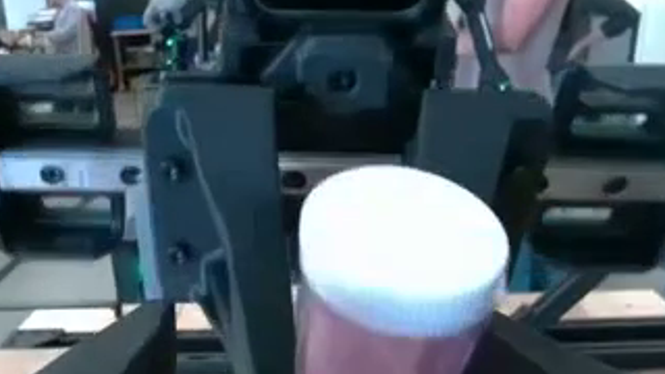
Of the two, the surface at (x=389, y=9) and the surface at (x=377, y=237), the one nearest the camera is the surface at (x=377, y=237).
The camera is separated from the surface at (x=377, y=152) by 168mm.
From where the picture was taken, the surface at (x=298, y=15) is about 168mm away.
